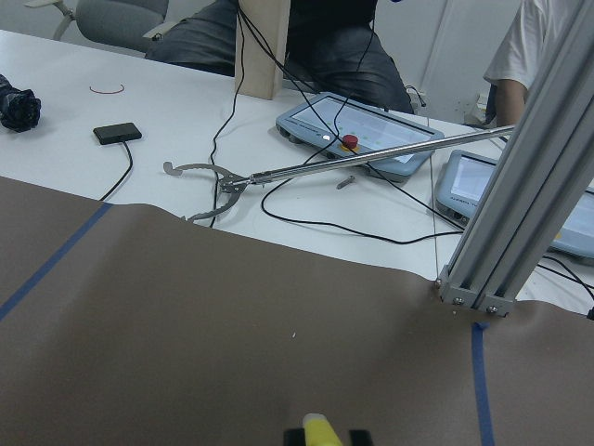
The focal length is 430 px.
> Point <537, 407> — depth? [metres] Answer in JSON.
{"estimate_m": 0.35}
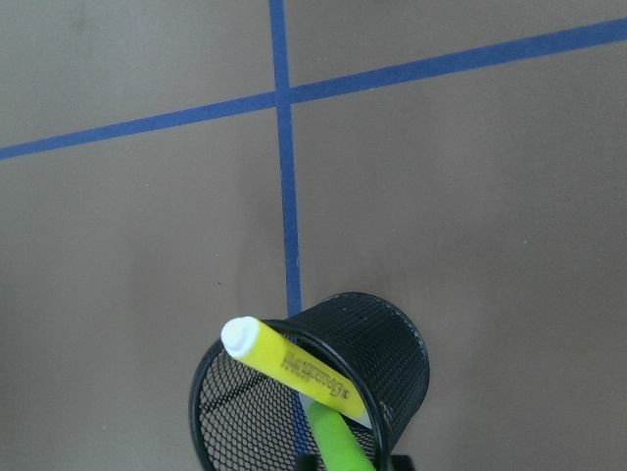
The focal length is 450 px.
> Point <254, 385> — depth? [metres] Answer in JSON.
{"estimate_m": 0.26}
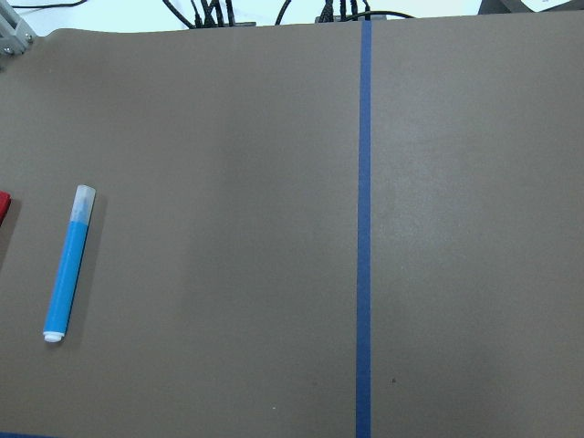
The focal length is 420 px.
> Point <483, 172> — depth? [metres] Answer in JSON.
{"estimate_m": 0.35}
